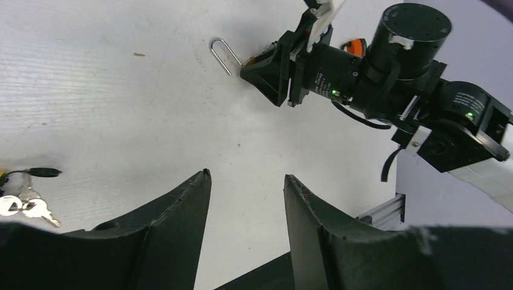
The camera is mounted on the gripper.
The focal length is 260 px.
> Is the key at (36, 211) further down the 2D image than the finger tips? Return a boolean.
true
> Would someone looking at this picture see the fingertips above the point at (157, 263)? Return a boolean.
true
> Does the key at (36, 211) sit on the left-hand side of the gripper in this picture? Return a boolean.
true
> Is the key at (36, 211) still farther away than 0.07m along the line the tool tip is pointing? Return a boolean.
false
